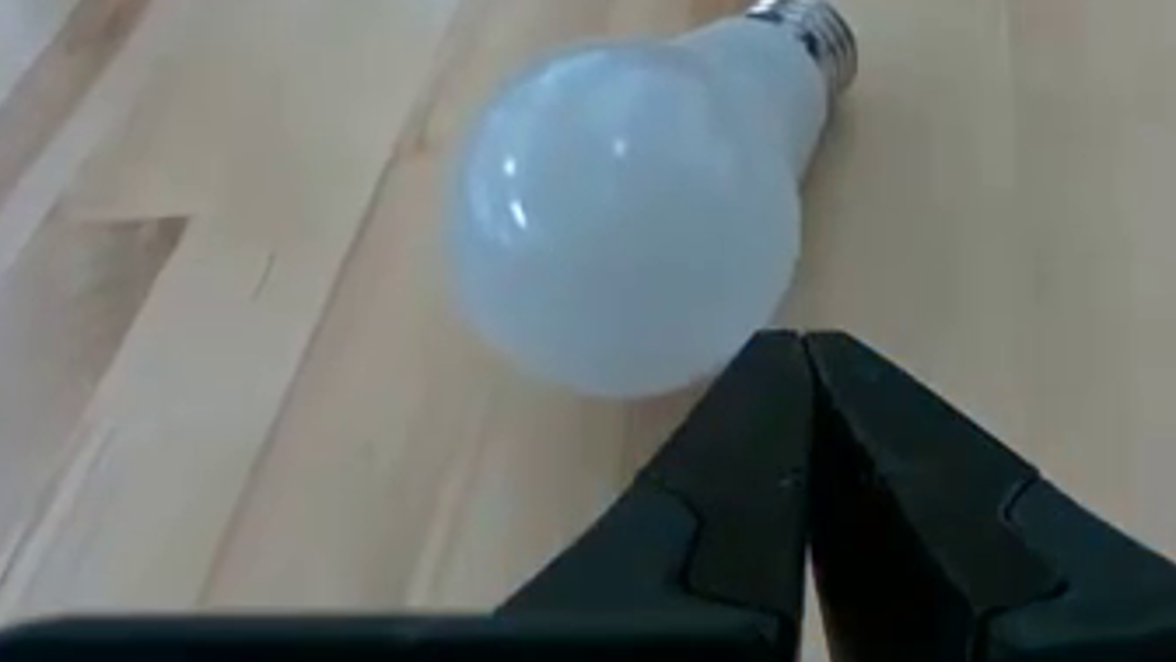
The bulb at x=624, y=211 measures 5 cm across.
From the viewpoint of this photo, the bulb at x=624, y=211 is 16 cm away.
